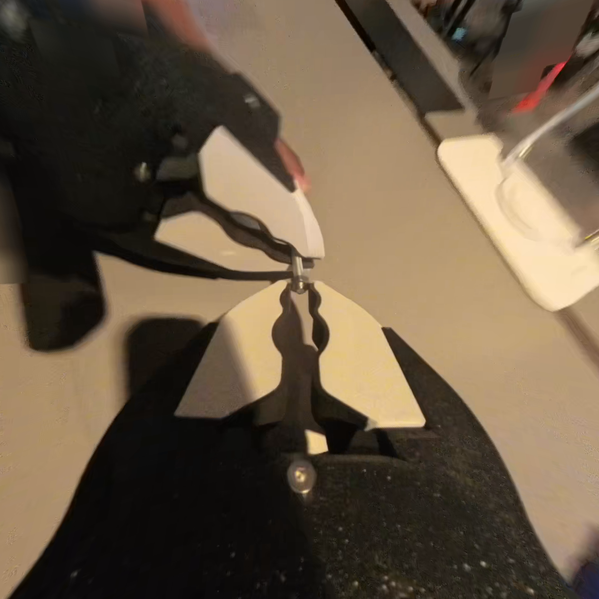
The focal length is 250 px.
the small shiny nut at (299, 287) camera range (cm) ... 15
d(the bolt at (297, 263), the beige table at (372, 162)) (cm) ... 18
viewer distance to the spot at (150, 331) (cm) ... 15
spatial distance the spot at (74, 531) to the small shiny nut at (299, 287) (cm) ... 12
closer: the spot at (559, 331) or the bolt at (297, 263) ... bolt at (297, 263)
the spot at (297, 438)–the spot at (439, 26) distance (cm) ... 533
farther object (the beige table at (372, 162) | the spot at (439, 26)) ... spot at (439, 26)
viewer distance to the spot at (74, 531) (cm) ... 4
